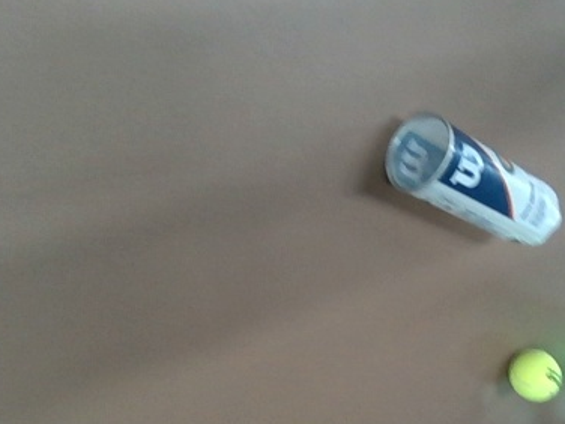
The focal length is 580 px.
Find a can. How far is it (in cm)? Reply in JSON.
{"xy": [438, 164], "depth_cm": 53.1}
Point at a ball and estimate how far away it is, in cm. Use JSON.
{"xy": [535, 375], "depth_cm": 76.4}
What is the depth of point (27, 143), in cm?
38.0
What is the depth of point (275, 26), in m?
0.45
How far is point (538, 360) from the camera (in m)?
0.77
